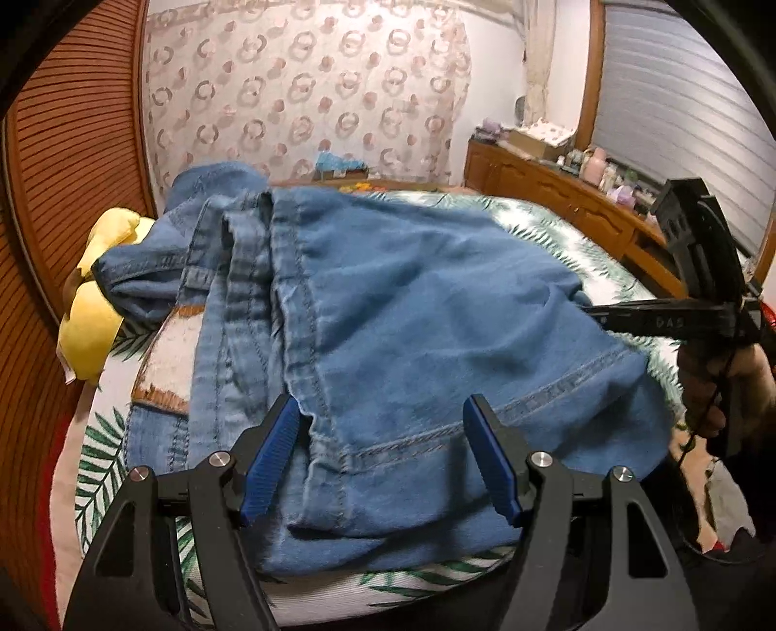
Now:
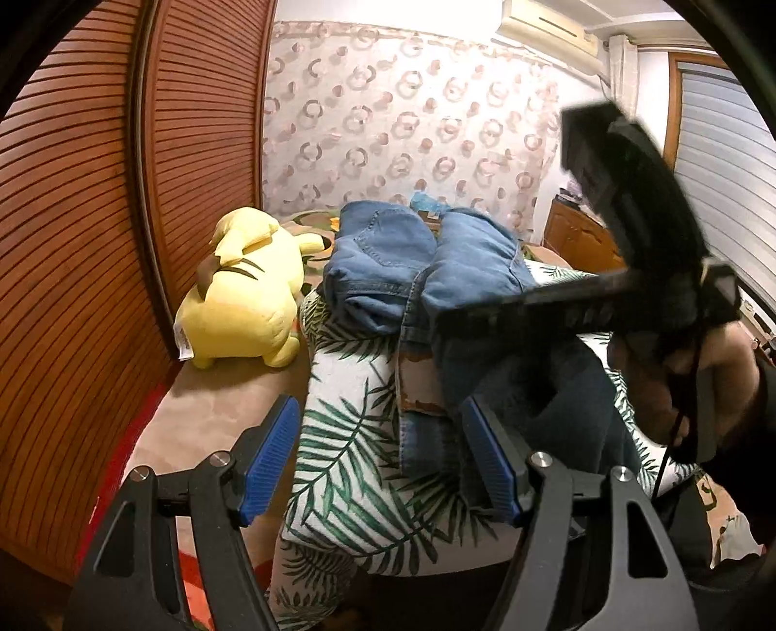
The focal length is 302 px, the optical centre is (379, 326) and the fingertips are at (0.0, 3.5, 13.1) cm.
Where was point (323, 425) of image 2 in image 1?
[95, 444]
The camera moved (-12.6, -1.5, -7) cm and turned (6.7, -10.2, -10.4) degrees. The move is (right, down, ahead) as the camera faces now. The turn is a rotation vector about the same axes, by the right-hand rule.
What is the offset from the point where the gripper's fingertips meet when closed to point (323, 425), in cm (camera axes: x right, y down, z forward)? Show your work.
Match in image 1: (95, 444)
Lens distortion: too large to triangulate
Estimated depth ≈ 20.3 cm
Right of the camera ≈ -4.0 cm
Down from the camera ≈ 7.0 cm
From the fingertips = (right, down, depth) - fingertips = (-4.0, 7.0, 20.3) - (0.0, 3.5, 13.1) = (-4.0, 3.5, 7.2) cm
Between the fingers? no
